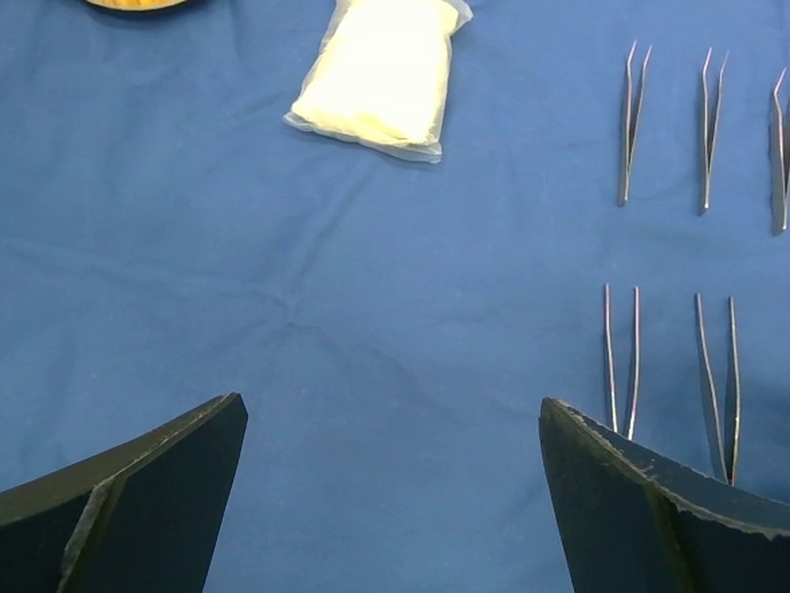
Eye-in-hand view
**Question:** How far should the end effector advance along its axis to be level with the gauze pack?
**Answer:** 215 millimeters

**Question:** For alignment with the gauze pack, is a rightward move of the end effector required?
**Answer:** no

